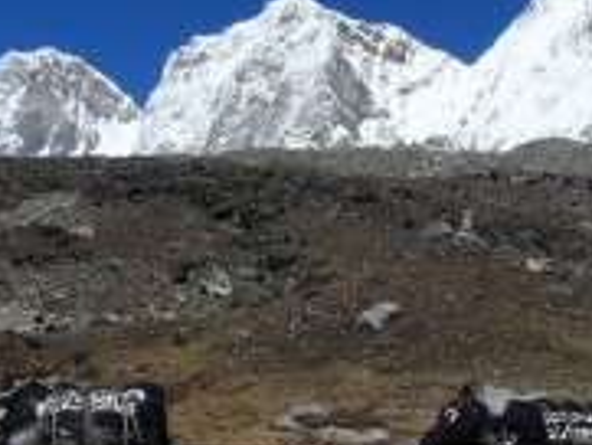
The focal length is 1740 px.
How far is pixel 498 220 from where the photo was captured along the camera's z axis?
61.5 metres

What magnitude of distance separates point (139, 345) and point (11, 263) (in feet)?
29.2

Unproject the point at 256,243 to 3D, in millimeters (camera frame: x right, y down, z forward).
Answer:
(-1141, 629, 51483)

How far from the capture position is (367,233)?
51958 mm

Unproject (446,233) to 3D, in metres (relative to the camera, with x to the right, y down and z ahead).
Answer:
(4.72, 0.36, 54.40)

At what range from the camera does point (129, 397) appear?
39.4 feet

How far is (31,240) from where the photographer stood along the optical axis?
49423 mm

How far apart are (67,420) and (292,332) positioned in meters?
27.2

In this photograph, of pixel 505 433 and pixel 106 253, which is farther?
pixel 106 253

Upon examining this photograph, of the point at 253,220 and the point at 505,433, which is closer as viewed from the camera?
the point at 505,433

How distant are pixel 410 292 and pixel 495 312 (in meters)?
2.48

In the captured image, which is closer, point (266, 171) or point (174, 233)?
point (174, 233)

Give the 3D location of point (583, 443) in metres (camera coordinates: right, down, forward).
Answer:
(2.15, 1.65, 12.85)

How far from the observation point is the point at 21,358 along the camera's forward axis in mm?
38454

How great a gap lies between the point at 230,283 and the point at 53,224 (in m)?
6.84

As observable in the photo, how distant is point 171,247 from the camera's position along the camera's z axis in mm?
50412

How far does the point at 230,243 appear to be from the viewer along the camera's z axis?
51511mm

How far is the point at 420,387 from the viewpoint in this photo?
113 ft

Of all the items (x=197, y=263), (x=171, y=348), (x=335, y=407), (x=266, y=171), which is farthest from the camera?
(x=266, y=171)

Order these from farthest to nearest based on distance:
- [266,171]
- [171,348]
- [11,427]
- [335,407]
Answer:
[266,171], [171,348], [335,407], [11,427]

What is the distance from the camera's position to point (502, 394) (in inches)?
521

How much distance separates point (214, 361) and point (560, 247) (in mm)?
25310

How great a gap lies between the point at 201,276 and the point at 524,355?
539 inches
